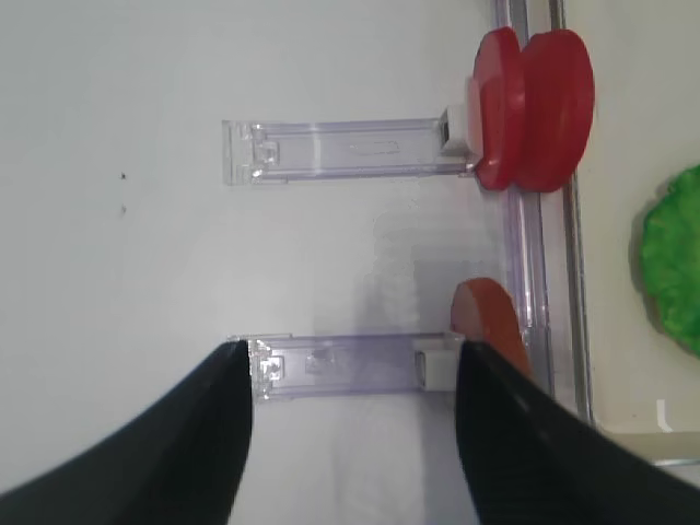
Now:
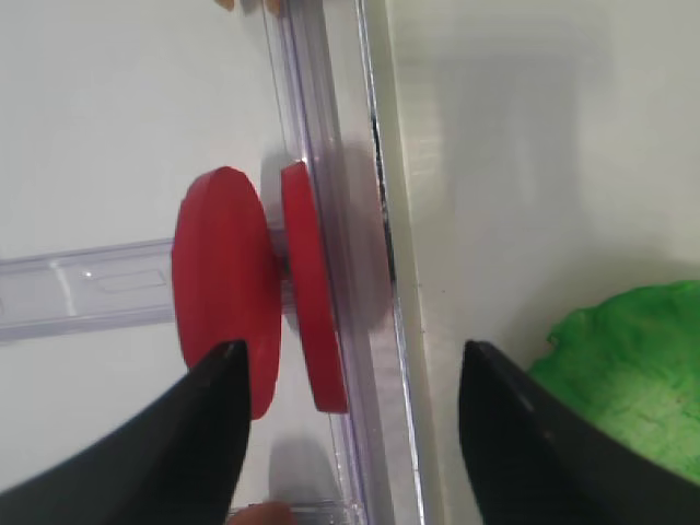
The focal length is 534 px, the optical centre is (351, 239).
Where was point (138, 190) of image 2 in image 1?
[390, 88]
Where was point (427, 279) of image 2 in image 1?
hidden
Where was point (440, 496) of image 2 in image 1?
[585, 319]
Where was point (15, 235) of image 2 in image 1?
[301, 110]
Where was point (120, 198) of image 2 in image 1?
[378, 92]
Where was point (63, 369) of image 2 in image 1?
[315, 207]
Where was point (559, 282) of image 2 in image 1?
[665, 170]
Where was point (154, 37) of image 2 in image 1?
out of view
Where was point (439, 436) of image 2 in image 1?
[584, 273]
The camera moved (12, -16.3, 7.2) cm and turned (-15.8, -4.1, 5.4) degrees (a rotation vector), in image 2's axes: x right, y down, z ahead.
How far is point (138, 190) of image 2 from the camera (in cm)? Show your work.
Match in image 1: (390, 88)
Lens distortion: small
Corrected for the turn = (390, 88) rotated by (15.8, 4.1, -5.4) degrees = (413, -97)
Disparity in y = -97 - 190 = -287 px
Pixels from centre = -97 - 239 = -336 px
Depth = (focal length · move down - pixels from centre · move ahead) / disparity = (534 · (-16.3) - (-336) · 7.2) / (-287) = (-8704.2 - (-2419.2)) / (-287) = -6285 / (-287) = 21.9 cm
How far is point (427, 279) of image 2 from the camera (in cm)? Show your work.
Match in image 1: hidden, so can't triangulate
Estimated depth ≈ 21.8 cm
